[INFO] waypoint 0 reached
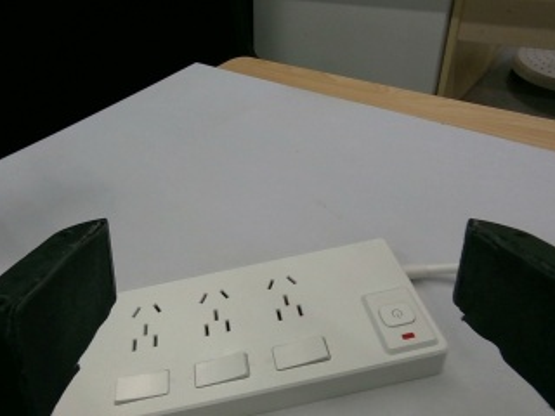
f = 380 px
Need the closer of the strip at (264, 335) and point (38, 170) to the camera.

strip at (264, 335)

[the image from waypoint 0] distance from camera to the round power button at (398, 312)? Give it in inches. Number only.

8.6

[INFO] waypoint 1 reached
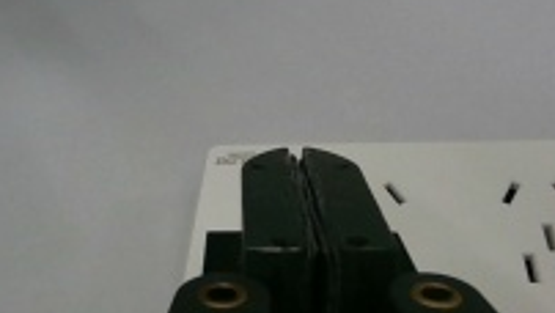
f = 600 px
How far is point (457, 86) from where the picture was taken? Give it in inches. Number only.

8.9

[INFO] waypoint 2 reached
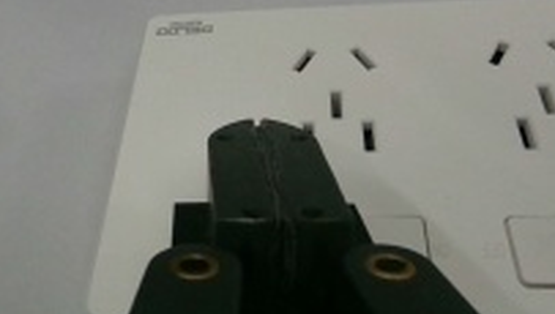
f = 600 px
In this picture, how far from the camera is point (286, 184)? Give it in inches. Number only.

3.4

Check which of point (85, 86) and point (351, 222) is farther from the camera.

point (85, 86)

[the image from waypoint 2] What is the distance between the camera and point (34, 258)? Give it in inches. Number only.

5.5

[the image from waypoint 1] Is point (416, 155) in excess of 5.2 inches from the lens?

Yes.

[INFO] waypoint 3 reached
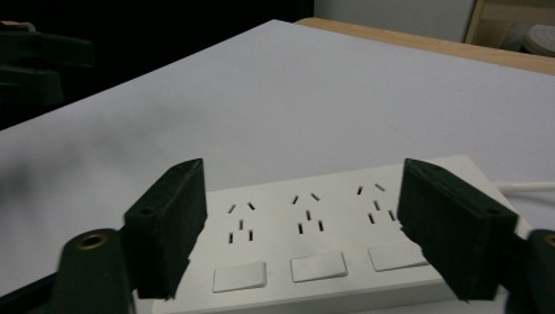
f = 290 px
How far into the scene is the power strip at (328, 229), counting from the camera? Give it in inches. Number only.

6.8

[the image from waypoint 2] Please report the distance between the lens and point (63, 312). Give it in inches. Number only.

5.2

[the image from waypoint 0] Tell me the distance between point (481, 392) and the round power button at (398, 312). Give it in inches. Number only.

2.3

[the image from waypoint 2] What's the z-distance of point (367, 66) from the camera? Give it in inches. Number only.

5.6

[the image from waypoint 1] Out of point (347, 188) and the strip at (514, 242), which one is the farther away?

strip at (514, 242)

